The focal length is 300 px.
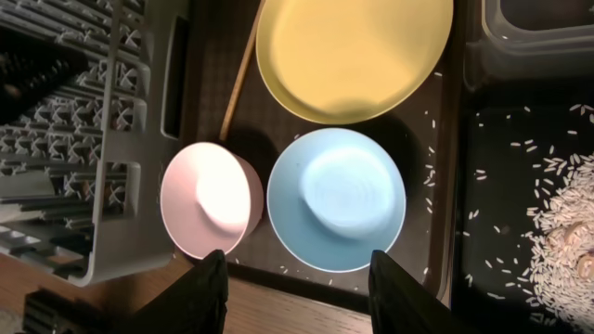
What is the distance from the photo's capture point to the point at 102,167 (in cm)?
30.2

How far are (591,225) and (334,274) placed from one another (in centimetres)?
20.2

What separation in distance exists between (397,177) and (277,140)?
0.451 ft

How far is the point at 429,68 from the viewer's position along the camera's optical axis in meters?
0.251

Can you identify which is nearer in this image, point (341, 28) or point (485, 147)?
point (485, 147)

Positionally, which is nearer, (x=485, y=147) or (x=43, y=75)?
(x=43, y=75)

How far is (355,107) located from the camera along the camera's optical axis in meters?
0.290

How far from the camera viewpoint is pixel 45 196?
457mm

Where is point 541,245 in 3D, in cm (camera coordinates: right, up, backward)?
(18.9, -6.1, -22.8)

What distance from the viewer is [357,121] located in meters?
0.274

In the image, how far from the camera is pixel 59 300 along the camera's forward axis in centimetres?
49.2

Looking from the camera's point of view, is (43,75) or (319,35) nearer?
(43,75)

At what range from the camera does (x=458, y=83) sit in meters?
0.250

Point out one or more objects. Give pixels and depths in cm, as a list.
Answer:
- black tray (501, 139): 24.1 cm
- blue bowl (336, 200): 29.3 cm

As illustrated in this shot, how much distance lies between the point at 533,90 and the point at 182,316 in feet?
0.920

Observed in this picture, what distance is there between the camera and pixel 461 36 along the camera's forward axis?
0.816 ft

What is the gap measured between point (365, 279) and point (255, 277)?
0.394ft

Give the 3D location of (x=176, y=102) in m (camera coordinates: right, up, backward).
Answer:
(-0.145, 0.078, -0.371)
